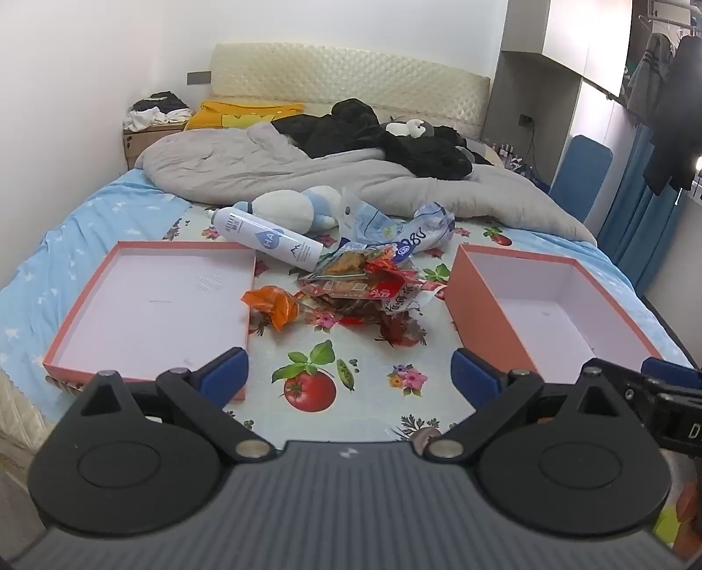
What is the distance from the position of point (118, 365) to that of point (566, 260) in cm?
83.7

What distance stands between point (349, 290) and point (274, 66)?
5.871 ft

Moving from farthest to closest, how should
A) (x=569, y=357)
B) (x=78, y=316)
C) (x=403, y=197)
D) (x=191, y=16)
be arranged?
(x=191, y=16) → (x=403, y=197) → (x=569, y=357) → (x=78, y=316)

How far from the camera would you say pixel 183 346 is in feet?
1.393

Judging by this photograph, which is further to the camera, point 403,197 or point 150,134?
point 150,134

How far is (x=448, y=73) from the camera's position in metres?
1.755

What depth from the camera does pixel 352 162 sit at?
92.6cm

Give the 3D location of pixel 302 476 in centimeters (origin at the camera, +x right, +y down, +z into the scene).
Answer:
(-0.9, 3.7, 5.2)

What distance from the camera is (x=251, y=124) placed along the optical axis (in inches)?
60.63

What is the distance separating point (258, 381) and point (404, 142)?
0.982 metres

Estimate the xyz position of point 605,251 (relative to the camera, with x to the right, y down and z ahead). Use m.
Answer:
(2.011, -0.179, 2.017)

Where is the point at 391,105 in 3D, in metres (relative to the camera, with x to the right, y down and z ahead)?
(0.251, -1.061, 1.855)

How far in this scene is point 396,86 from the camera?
1.793 m

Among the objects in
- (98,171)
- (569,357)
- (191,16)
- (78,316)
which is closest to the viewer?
(78,316)

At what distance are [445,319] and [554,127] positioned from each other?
76.51 inches

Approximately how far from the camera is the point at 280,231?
1.918 ft

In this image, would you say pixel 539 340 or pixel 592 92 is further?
pixel 592 92

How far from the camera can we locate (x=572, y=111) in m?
1.504

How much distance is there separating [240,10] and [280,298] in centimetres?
207.0

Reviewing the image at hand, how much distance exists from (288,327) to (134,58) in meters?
1.999

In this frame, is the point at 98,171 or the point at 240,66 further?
the point at 240,66

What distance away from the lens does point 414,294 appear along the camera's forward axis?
47.8cm

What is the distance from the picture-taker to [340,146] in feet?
3.353
